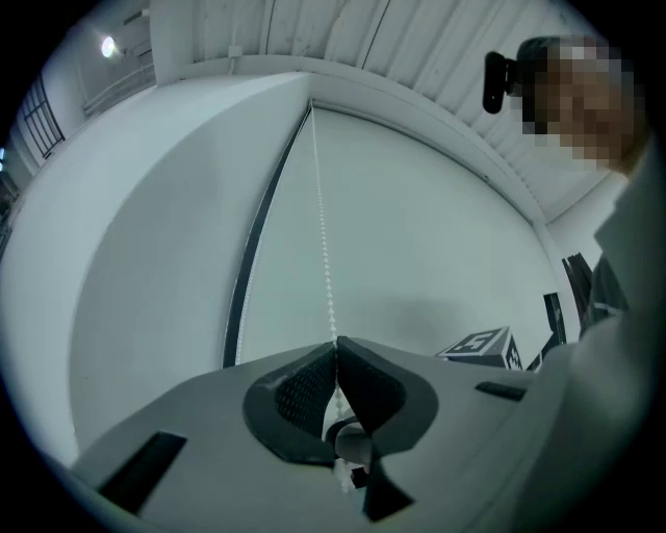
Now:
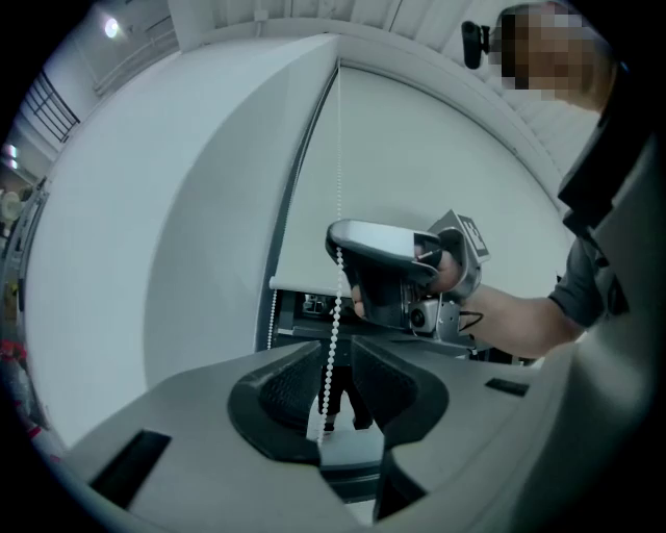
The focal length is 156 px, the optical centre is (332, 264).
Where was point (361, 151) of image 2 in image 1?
[331, 222]
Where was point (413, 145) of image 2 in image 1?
[392, 202]
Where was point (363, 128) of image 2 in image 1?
[333, 187]
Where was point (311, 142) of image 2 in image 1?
[268, 214]
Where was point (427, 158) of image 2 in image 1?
[408, 218]
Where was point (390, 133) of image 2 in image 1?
[365, 190]
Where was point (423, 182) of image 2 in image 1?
[406, 254]
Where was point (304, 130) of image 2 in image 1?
[261, 194]
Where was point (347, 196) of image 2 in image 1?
[314, 297]
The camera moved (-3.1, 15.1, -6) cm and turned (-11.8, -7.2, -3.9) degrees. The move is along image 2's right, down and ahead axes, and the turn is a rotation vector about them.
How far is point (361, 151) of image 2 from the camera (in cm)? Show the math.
In image 1: (331, 222)
Lens distortion: too large to triangulate
Depth by eye ~ 37.0 cm
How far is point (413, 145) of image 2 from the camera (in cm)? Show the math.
In image 1: (392, 202)
Lens distortion: too large to triangulate
Depth by eye ~ 41.7 cm
